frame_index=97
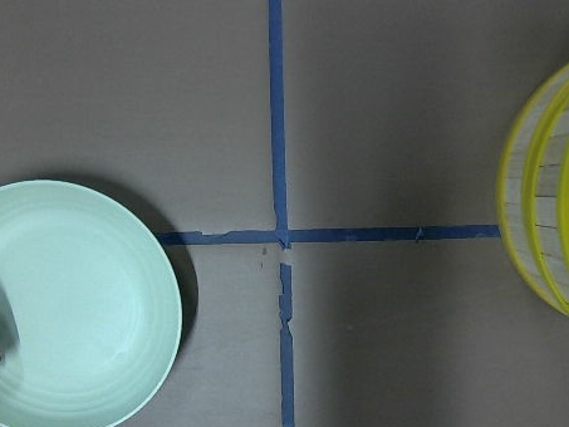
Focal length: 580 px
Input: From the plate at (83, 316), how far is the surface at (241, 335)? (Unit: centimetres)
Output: Around 12.7 cm, point to point.
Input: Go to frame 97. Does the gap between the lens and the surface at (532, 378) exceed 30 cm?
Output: Yes.
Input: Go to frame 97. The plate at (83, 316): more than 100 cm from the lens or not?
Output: No.
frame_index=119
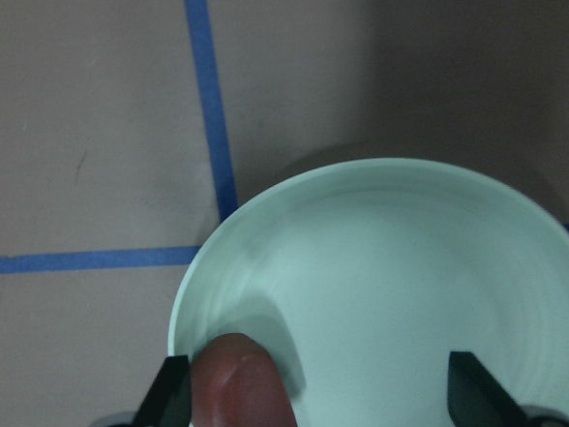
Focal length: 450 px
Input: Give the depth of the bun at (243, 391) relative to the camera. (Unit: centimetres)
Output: It's roughly 18.3 cm from the lens.
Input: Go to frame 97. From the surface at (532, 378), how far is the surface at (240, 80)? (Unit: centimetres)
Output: 32.9 cm
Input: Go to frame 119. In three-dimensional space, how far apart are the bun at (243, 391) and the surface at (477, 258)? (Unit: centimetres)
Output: Somewhere around 11.7 cm.
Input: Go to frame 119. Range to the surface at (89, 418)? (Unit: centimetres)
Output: The surface at (89, 418) sits about 24.6 cm away.
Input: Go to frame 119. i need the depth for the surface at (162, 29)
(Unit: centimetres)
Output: 18.4 cm.
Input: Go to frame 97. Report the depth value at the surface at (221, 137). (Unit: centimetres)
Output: I'd estimate 45.3 cm.
